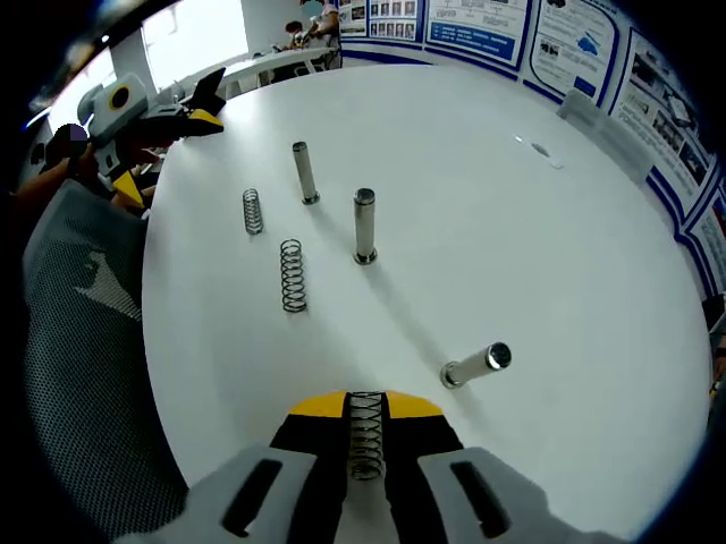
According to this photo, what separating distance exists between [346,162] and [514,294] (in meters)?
0.21

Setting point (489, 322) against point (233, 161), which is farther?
point (233, 161)

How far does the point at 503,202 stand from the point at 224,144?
0.40 m

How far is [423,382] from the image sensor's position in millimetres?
131

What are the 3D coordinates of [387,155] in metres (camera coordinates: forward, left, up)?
(0.244, -0.023, 0.141)

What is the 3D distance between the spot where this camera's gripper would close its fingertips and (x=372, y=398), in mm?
6

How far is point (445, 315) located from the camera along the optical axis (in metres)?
0.15

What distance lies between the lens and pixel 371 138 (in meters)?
0.27

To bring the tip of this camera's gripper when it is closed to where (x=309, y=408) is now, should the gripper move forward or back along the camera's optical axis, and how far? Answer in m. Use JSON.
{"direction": "back", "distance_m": 0.038}

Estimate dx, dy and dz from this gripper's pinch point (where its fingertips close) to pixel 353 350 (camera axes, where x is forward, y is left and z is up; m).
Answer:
(0.016, 0.012, 0.019)

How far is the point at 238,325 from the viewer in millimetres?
148

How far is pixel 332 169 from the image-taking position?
0.756 ft

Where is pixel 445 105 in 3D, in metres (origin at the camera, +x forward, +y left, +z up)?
(0.353, -0.150, 0.336)

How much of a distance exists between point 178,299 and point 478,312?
236 mm

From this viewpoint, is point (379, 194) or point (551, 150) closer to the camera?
point (379, 194)

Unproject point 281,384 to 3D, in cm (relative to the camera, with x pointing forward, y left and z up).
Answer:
(13.0, 5.2, -6.3)

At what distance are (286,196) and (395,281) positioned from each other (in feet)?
0.44

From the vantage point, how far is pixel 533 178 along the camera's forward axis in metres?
0.24

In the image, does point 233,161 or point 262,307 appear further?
point 233,161

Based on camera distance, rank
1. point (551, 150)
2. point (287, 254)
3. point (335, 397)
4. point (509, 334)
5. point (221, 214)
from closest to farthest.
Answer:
point (335, 397), point (509, 334), point (287, 254), point (221, 214), point (551, 150)

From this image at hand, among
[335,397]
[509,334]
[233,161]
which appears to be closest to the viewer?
[335,397]

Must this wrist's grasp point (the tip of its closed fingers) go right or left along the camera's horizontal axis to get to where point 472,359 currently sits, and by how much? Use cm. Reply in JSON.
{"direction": "right", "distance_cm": 4.3}

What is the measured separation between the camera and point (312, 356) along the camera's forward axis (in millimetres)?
139

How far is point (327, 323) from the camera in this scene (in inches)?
5.91

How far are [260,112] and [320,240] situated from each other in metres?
0.38

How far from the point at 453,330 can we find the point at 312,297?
0.10 metres

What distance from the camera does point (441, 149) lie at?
257 millimetres
